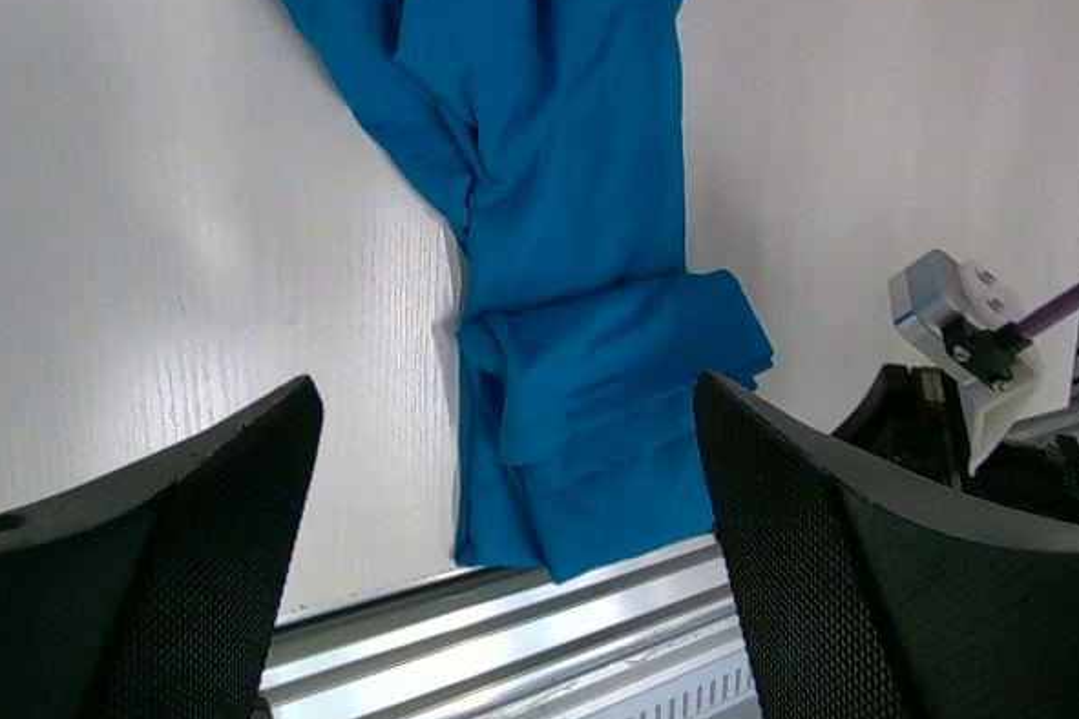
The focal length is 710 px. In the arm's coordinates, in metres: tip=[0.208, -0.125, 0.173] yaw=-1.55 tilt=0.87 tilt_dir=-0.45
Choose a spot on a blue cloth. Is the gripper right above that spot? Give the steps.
Blue cloth: pixel (484, 2)
Spot straight below the gripper: (321, 298)
Offset right in the picture ≈ 0.063 m
Offset up in the picture ≈ 0.118 m
Picture right, in the arm's axes = (cos(yaw), sin(yaw)) = (cos(-1.55), sin(-1.55)) = (0.021, -1.000)
Picture up, in the arm's axes = (-sin(yaw), cos(yaw)) = (1.000, 0.021)
Move = offset right * picture right + offset up * picture up = 0.063 * (0.021, -1.000) + 0.118 * (1.000, 0.021) = (0.119, -0.061) m
Goal = tip + move = (0.208, -0.125) + (0.119, -0.061) = (0.327, -0.186) m
Distance to move = sqrt(0.119^2 + (-0.061)^2) = 0.134 m
Lined up (within 0.02 m)? 0.134 >= 0.02, so no
